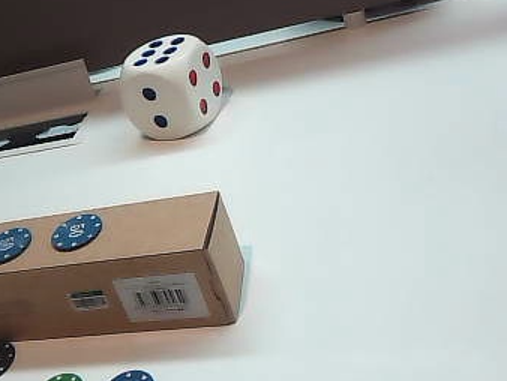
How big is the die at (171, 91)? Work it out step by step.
Actual size ≈ 10.8 cm
Opposite edges: (171, 35), (171, 138)
Apparent size = 138 - 35 = 103 px
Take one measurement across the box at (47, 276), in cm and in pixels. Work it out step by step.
Actual size ≈ 9.0 cm
Opposite edges: (39, 218), (57, 337)
Apparent size = √((57 - 39)² + (337 - 218)²) = 120 px
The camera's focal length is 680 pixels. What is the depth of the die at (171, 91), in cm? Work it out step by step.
Depth = focal length × actual size / apparent size = 680 × 10.8 / 103 = 71.3 cm
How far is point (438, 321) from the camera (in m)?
0.410
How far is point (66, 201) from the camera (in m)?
0.677
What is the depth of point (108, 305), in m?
0.477
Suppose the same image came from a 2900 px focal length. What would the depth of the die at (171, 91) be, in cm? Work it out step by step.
Depth = focal length × actual size / apparent size = 2900 × 10.8 / 103 = 304.1 cm
